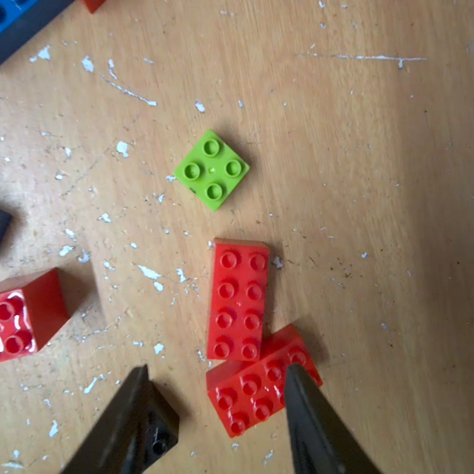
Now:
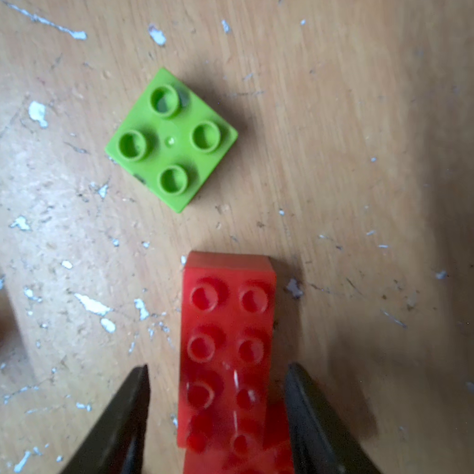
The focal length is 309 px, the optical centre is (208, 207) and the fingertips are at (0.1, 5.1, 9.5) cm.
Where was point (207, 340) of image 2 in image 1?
[229, 287]
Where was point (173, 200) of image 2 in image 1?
[213, 203]
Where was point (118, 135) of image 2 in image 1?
[184, 165]
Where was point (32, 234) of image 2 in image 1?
[112, 225]
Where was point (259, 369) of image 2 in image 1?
[259, 306]
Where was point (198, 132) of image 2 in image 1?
[228, 165]
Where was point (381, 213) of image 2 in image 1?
[329, 217]
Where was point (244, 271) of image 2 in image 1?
[251, 246]
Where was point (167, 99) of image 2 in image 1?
[212, 146]
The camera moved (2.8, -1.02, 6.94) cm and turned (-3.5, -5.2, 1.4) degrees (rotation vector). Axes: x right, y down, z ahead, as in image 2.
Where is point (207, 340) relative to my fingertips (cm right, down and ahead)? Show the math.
Same point in image 1: (229, 287)
Lens distortion: small
With the camera's turn undone = (229, 287) rotated by (3.5, 5.2, -1.4) degrees = (259, 267)
Parallax in y = 267 - 340 = -73 px
Pixels from centre = 267 - 207 = 60 px
Depth = (focal length * move down - pixels from centre * move ahead) / parallax = (309 * (-1.02) - 60 * 6.94) / (-73) = (-315.18 - 416.4) / (-73) = -731.58 / (-73) = 10.0 cm
Right of the camera ~ -0.1 cm
Down from the camera ~ 4.0 cm
Offset = (right, down, depth) - fingertips = (-0.1, 4.0, 10.0) - (0.1, 5.1, 9.5) = (-0.2, -1.1, 0.5) cm
If I closed now, would that point be between the fingertips? maybe
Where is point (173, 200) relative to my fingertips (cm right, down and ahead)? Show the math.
Same point in image 1: (213, 203)
Lens distortion: small
With the camera's turn undone = (213, 203) rotated by (3.5, 5.2, -1.4) degrees = (241, 184)
Parallax in x = 241 - 173 = 68 px
Pixels from centre = 241 - 208 = 33 px
Depth = (focal length * move right - pixels from centre * move ahead) / parallax = (309 * 2.8 - 33 * 6.94) / 68 = (865.2 - 229.02) / 68 = 636.18 / 68 = 9.4 cm
Right of the camera = (x - centre x) * depth / focal length = (173 - 208) * 9.4 / 309 = -1.1 cm
Down from the camera = (y - centre y) * depth / focal length = (200 - 207) * 9.4 / 309 = -0.2 cm
Offset = (right, down, depth) - fingertips = (-1.1, -0.2, 9.4) - (0.1, 5.1, 9.5) = (-1.2, -5.3, -0.1) cm
If I closed now, would that point be between the fingertips? no
